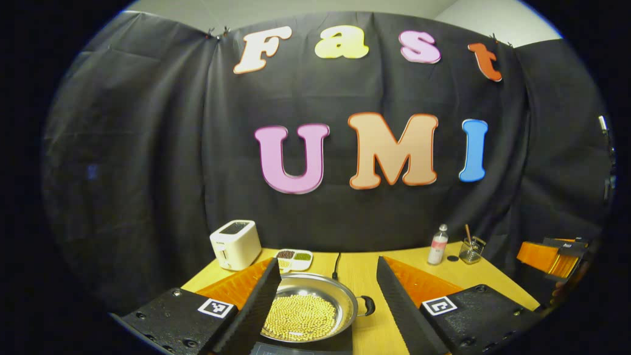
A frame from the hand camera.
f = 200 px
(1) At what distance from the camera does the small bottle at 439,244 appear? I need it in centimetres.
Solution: 51.3
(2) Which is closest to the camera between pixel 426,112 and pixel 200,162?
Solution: pixel 426,112
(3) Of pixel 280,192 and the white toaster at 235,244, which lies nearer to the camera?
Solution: white toaster at 235,244
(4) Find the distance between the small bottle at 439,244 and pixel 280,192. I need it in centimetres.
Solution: 60.0
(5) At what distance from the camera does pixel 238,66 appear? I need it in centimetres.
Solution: 69.1
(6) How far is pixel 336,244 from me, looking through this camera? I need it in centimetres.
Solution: 71.3
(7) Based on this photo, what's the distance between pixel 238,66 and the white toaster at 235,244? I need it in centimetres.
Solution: 82.4
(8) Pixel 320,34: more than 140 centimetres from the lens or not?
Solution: No
